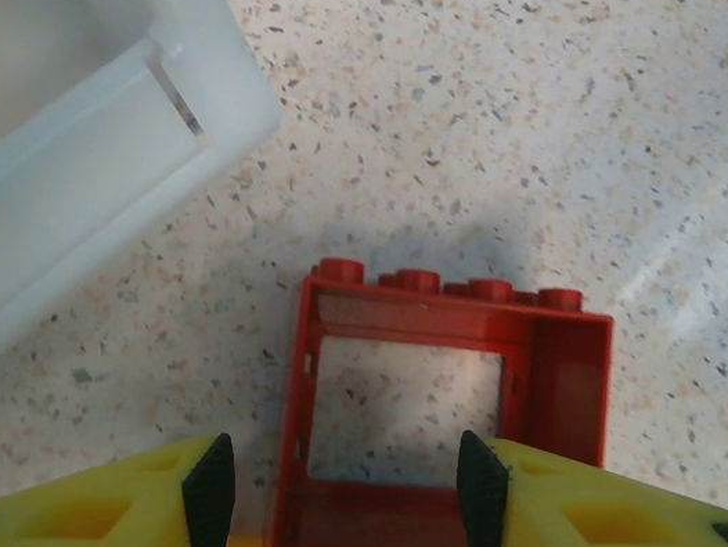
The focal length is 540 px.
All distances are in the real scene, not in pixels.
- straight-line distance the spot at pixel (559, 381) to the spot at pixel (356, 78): 89 mm
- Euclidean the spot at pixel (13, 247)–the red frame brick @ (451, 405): 102 mm
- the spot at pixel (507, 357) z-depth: 139 mm
